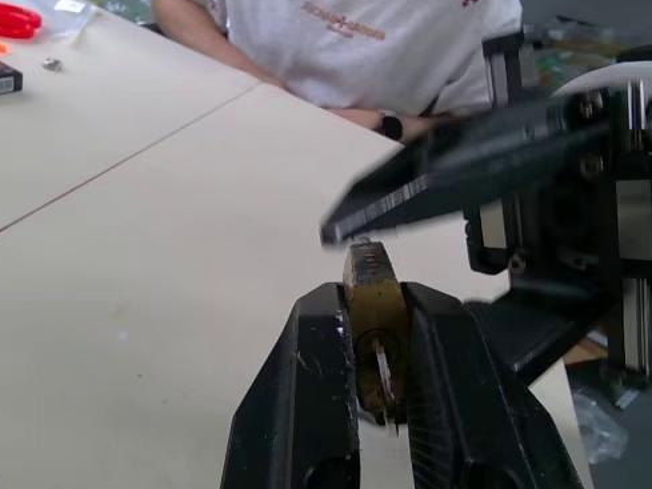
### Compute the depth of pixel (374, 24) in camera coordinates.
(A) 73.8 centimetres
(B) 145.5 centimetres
A

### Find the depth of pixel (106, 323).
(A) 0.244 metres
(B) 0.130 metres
A

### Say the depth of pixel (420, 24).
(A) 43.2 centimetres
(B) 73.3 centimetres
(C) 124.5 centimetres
B

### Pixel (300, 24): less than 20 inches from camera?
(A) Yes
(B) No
B

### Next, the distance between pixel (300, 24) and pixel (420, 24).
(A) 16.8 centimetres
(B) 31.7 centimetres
A

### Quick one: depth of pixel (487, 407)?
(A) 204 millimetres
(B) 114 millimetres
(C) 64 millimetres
C

